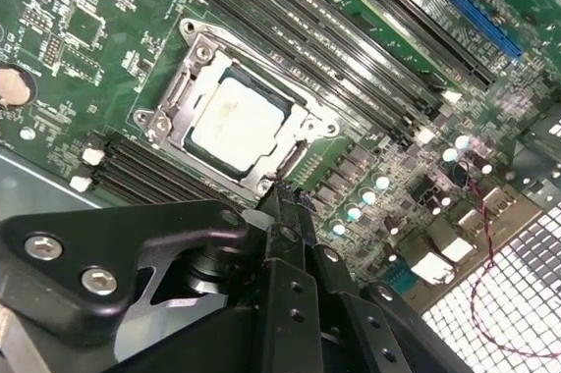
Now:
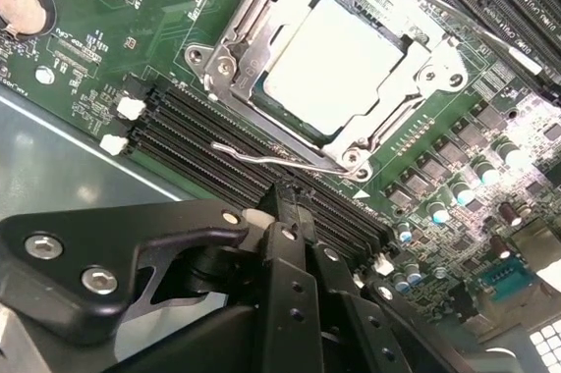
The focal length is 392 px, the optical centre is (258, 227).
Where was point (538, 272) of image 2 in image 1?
[412, 268]
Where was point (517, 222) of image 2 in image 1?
[394, 231]
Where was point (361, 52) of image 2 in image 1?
[258, 112]
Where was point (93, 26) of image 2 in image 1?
[65, 98]
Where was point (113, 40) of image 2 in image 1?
[79, 107]
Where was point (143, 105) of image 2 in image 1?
[103, 154]
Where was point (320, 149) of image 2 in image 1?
[239, 182]
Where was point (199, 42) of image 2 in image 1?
[143, 107]
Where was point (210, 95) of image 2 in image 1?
[154, 145]
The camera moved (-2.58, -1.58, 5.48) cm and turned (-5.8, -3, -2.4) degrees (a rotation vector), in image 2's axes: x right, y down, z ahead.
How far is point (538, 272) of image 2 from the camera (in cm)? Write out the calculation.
In image 1: (412, 268)
Lens distortion: small
With the camera's turn undone = (412, 268) rotated by (5.8, 3, 2.4) degrees = (434, 236)
Disparity in x = 434 − 538 = -104 px
Pixels from centre = 434 − 258 = 176 px
Depth = (focal length × move right − pixels from centre × move ahead) / disparity = (392 × (-2.58) − 176 × 5.48) / (-104) = (-1011.36 − 964.48) / (-104) = -1975.84 / (-104) = 19.0 cm
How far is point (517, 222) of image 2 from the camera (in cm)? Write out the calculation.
In image 1: (394, 231)
Lens distortion: small
With the camera's turn undone = (394, 231) rotated by (5.8, 3, 2.4) degrees = (419, 197)
Disparity in x = 419 − 517 = -98 px
Pixels from centre = 419 − 258 = 161 px
Depth = (focal length × move right − pixels from centre × move ahead) / disparity = (392 × (-2.58) − 161 × 5.48) / (-98) = (-1011.36 − 882.28) / (-98) = -1893.64 / (-98) = 19.3 cm
